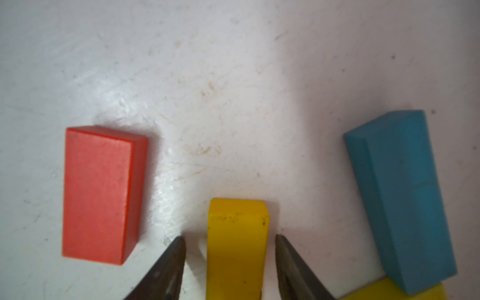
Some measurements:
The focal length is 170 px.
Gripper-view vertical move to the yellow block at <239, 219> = up
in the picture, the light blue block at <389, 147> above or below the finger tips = above
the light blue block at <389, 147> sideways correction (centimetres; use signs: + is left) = -7.1
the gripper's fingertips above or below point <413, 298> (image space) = above
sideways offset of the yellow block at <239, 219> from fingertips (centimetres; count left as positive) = -0.2
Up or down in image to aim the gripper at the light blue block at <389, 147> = up
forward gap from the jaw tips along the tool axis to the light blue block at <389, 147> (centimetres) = 0.8
